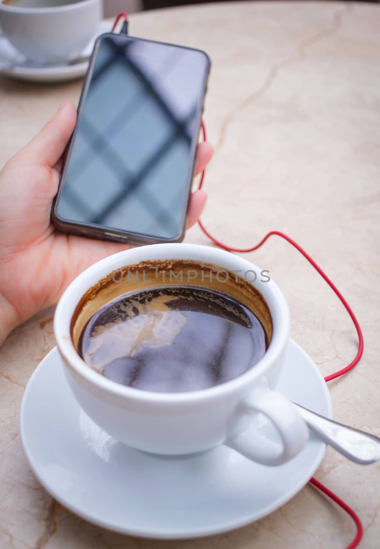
The actual length of the smartphone near (134, 143) is close to 138 mm.
Width-wise, the white coffee cup near (194, 406) comes in at 118 mm.
The smartphone near (134, 143) is roughly 85 mm across.
The actual length of the white saucer near (151, 477) is close to 126 mm.
Lengthwise, the black coffee near (173, 339) comes in at around 91 mm.
The camera is separated from the white coffee cup near (194, 406) by 300 mm.
The camera sees the white saucer near (151, 477) at a depth of 325 mm.
The distance from the camera to the black coffee near (173, 339) comes out to 365 mm.
